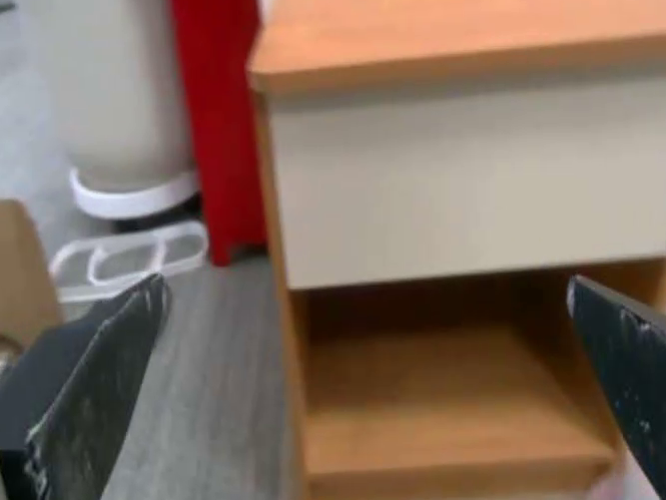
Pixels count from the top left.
Figure out the depth difference between the spot at (127,193) and the closer spot at (288,198)
I need it in cm. Around 64.0 cm, I think.
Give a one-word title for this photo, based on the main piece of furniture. Nightstand
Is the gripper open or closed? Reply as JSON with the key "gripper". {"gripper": "open"}
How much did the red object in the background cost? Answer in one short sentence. I can't tell its price from the photo.
The spot at (386,133) is it farther from camera than the spot at (542,345)? Write 1 for yes and 0 for no. 0
depth of the spot at (549,138)
I need it in cm. The camera is 41.6 cm from the spot at (549,138).
Which of the two, the table at pixel (479,168) or the spot at (522,297), is further from the camera? The spot at (522,297) is farther.
